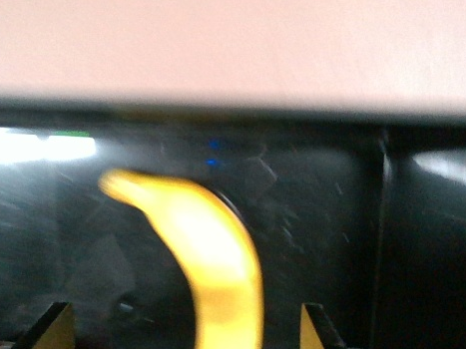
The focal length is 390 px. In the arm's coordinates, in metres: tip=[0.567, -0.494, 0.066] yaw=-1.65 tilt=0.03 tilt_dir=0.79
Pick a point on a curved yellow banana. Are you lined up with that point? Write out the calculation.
Curved yellow banana: pixel (212, 246)
Spot straight below the gripper: (193, 297)
Gap right in the picture ≈ 0.010 m
Gap up in the picture ≈ 0.026 m
Picture right, in the arm's axes = (cos(yaw), sin(yaw)) = (cos(-1.65), sin(-1.65)) = (-0.079, -0.997)
Picture up, in the arm's axes = (-sin(yaw), cos(yaw)) = (0.997, -0.079)
Move = gap right · picture right + gap up · picture up = 0.010 · (-0.079, -0.997) + 0.026 · (0.997, -0.079) = (0.025, -0.012) m
Goal = tip + move = (0.567, -0.494) + (0.025, -0.012) = (0.592, -0.506) m
Length of the move = √(0.025² + (-0.012)²) = 0.028 m
Lined up (within 0.02 m)? 0.028 ≥ 0.02, so no
